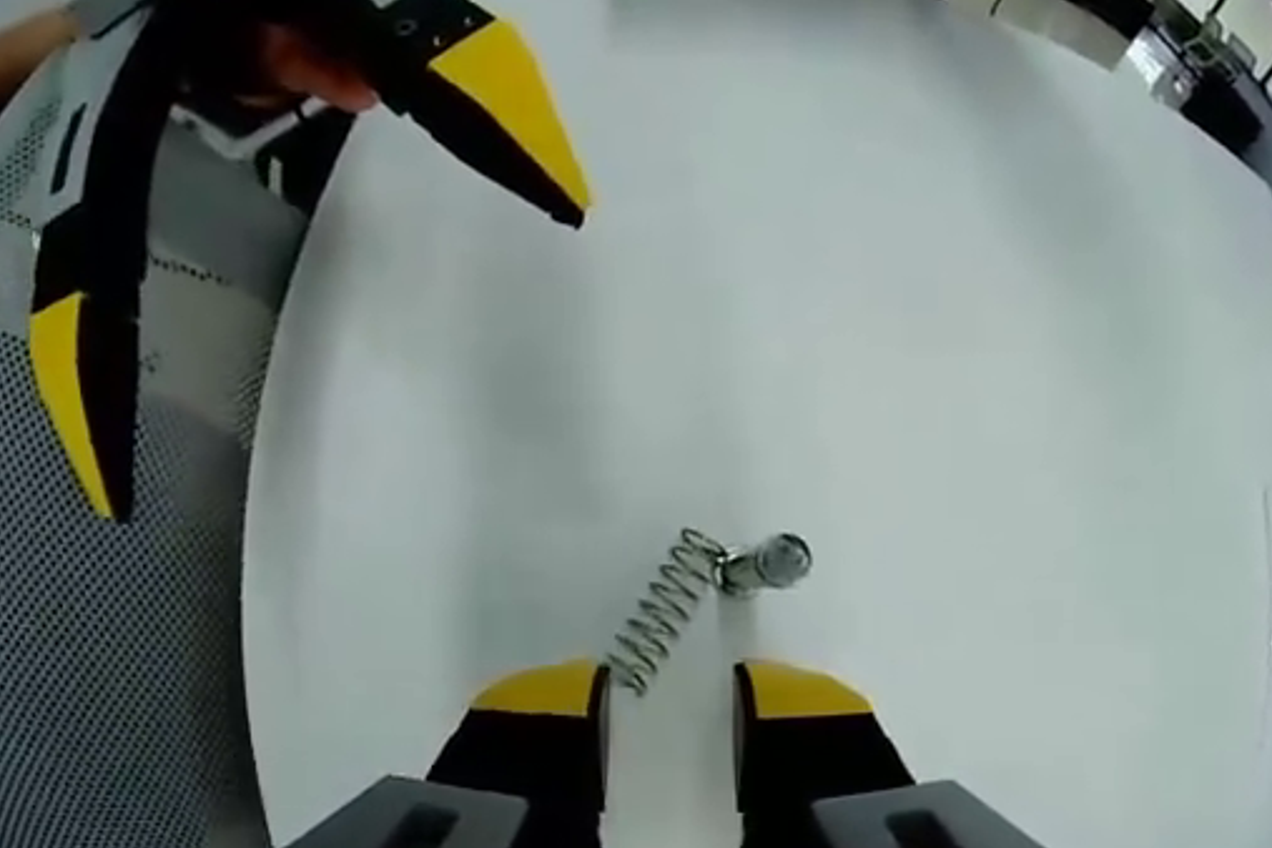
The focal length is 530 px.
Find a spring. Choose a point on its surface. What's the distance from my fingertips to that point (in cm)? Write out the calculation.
Where the fingertips would meet: at (667, 682), depth ≈ 12.5 cm
Spring: at (646, 638), depth ≈ 15.0 cm
Ahead = object depth − fingertip depth = 15.0 − 12.5 = 2.5 cm
Right of the fingertips ≈ -0.6 cm
Down from the fingertips ≈ -0.3 cm
Total distance = √(ahead² + right² + down²) = √(2.5² + (-0.6)² + (-0.3)²) = 2.6 cm
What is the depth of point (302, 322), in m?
0.181
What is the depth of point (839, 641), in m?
0.150
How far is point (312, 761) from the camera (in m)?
0.131
